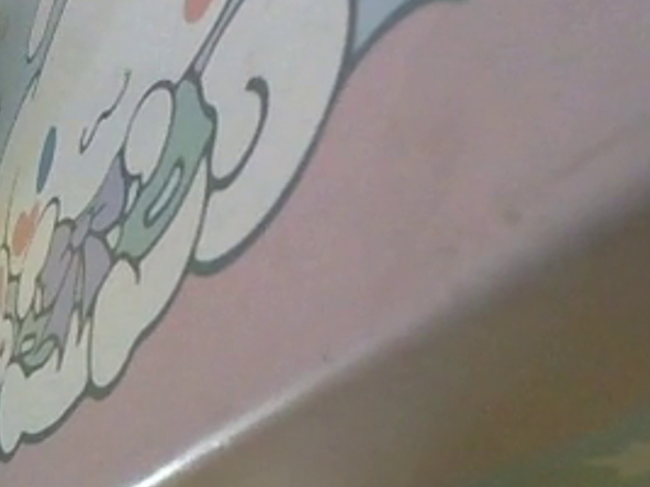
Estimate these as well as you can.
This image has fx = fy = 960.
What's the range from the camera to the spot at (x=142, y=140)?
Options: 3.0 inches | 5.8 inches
3.0 inches
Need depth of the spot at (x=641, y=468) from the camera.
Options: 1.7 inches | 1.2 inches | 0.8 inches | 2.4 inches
2.4 inches
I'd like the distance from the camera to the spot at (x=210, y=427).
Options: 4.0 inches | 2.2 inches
2.2 inches
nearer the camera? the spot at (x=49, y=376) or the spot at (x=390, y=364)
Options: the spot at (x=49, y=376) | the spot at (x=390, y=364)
the spot at (x=390, y=364)
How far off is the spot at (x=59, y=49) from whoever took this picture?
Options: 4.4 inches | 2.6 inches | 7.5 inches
4.4 inches
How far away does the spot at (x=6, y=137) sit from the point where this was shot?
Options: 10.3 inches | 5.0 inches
5.0 inches
